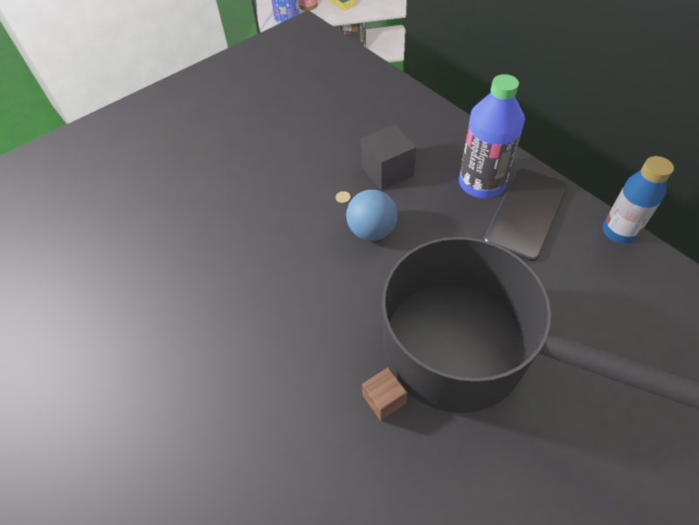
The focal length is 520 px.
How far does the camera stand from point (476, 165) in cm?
70.1

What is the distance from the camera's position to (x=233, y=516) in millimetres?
518

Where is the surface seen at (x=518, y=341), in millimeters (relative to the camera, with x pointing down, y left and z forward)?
(92, -197, 609)

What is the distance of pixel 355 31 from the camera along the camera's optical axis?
1.907 meters

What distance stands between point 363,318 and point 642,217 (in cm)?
36.6

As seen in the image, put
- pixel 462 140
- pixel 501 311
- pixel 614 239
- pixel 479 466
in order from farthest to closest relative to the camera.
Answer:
pixel 462 140, pixel 614 239, pixel 501 311, pixel 479 466

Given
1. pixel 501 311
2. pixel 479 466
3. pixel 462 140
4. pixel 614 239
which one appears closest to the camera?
pixel 479 466

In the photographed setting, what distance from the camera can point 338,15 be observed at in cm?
182.8

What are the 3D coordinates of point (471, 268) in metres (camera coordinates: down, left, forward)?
(0.007, -0.145, 0.622)

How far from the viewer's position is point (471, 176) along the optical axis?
722 mm

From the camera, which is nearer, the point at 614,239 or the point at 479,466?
the point at 479,466

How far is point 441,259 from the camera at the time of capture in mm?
613

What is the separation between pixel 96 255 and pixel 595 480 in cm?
65.9

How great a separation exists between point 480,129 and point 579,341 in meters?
0.282

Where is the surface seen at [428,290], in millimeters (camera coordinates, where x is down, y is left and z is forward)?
(34, -99, 655)

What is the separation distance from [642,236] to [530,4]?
0.529 m

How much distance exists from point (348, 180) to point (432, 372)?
365 mm

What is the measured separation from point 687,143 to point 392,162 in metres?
0.541

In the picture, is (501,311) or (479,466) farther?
(501,311)

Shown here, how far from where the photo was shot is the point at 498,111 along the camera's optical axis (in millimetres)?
638

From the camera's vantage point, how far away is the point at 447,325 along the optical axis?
0.625m

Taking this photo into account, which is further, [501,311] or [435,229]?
[435,229]

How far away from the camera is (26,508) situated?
53.0cm
